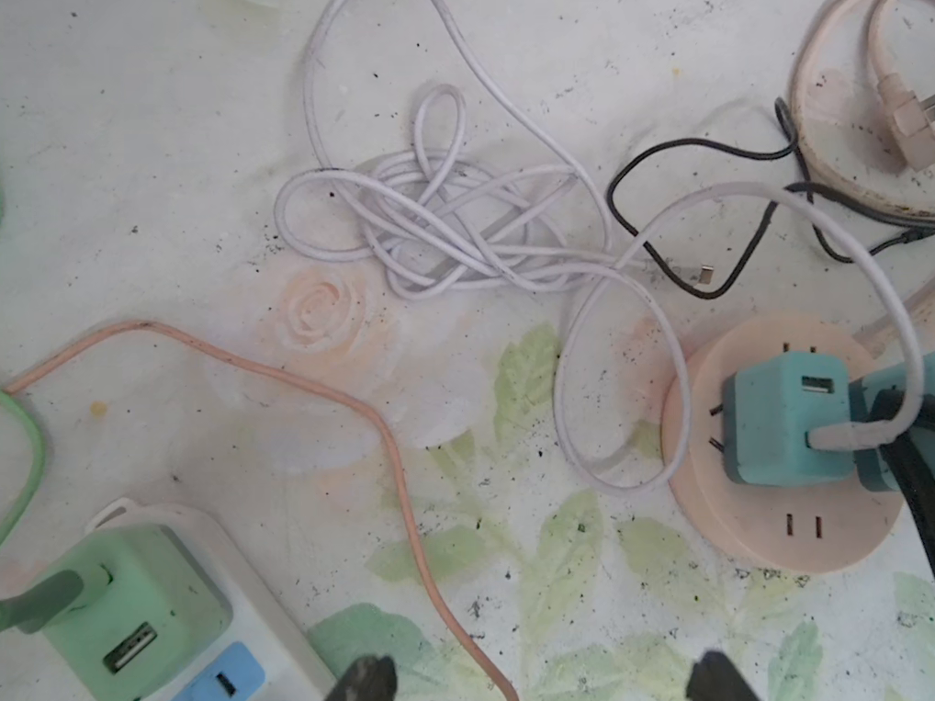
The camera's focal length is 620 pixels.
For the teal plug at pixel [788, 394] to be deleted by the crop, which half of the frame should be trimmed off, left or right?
right
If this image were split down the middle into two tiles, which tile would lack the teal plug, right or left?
left
